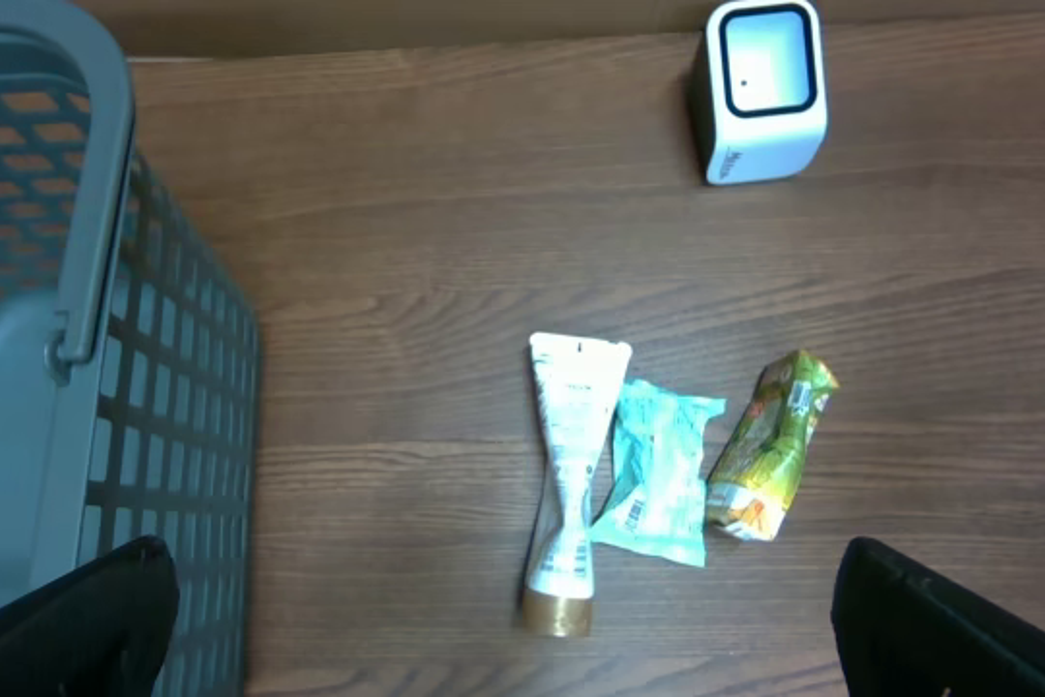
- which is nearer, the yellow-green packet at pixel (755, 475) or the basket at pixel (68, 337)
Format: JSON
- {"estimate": "basket"}
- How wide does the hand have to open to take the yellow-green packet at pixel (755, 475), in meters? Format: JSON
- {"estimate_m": 0.055}
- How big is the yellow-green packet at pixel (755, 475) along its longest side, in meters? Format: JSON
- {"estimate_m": 0.137}
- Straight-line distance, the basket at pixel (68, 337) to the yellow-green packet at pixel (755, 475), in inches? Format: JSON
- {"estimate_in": 15.6}
